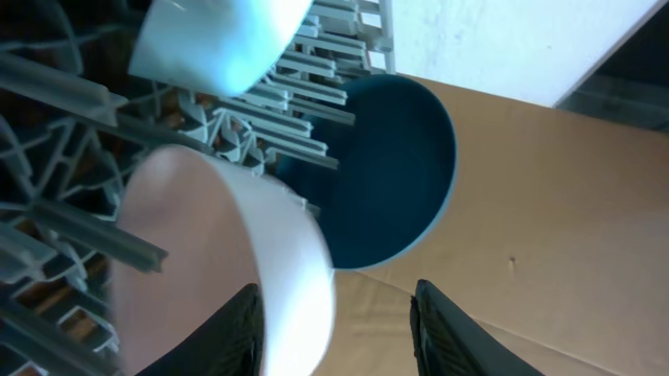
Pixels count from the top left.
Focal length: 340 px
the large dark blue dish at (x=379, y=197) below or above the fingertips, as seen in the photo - above
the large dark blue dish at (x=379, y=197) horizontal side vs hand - right
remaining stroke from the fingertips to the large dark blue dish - 0.23 m
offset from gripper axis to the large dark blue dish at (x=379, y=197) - right 0.05 m, then down 0.08 m
